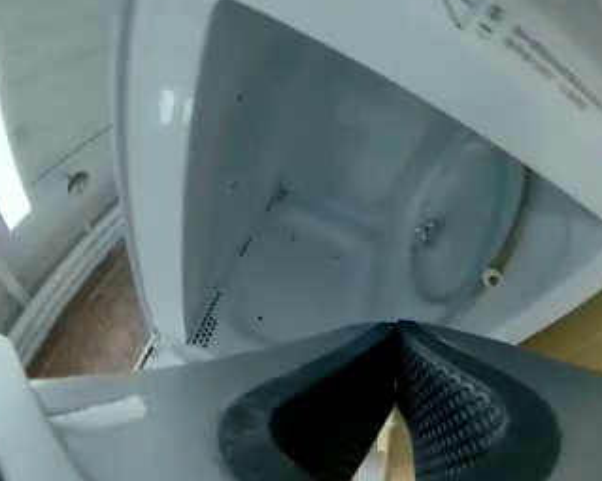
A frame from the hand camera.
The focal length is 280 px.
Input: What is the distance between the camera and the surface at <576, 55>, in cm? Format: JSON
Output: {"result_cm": 4.0}
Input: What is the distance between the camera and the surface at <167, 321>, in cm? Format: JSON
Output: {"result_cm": 22.9}
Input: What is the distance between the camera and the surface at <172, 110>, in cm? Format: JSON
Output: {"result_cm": 9.9}
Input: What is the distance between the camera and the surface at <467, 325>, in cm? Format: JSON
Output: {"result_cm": 16.2}
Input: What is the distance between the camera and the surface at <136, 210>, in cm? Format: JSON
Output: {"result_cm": 14.7}
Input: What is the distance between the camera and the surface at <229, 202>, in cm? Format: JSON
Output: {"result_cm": 29.3}
